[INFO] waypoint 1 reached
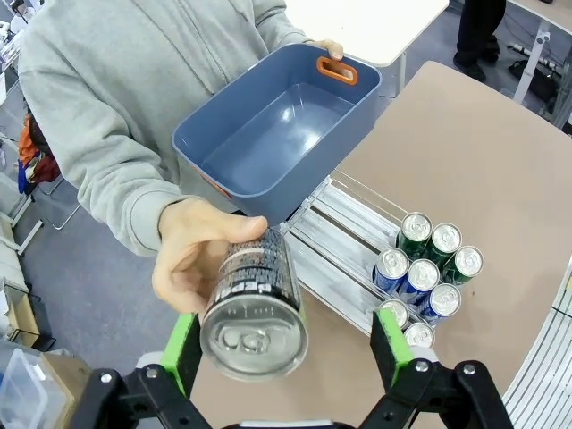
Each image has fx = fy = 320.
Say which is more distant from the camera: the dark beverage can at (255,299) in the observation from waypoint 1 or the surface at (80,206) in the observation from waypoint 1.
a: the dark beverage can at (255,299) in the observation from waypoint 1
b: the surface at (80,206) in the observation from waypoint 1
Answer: b
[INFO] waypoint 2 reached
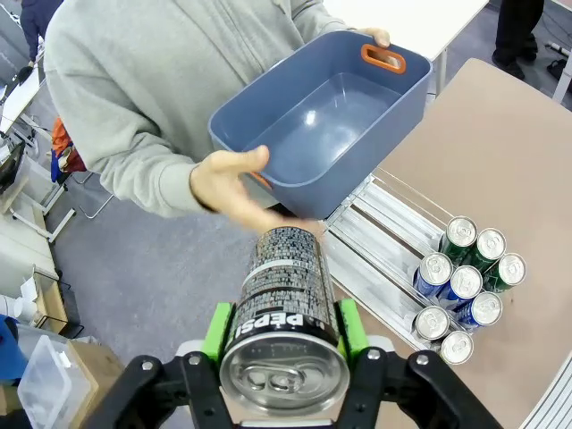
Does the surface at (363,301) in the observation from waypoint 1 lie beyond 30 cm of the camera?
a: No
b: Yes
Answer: b
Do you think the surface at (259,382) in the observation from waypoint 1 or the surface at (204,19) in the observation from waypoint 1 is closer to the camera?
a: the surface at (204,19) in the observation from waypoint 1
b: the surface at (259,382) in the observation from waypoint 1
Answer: a
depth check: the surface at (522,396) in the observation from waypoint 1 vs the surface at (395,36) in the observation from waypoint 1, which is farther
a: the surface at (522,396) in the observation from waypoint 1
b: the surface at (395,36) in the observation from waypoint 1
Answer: b
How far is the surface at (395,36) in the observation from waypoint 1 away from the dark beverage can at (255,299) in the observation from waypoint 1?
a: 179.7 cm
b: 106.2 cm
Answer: b
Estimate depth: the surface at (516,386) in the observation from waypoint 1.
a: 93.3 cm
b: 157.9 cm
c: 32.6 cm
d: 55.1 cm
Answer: d
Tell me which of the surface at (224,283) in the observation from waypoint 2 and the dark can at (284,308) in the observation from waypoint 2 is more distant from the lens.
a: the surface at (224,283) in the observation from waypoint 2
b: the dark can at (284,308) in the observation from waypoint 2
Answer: a
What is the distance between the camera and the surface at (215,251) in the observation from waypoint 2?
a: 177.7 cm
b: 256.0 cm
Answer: a
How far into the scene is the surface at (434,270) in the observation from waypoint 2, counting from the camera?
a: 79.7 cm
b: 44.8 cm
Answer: b
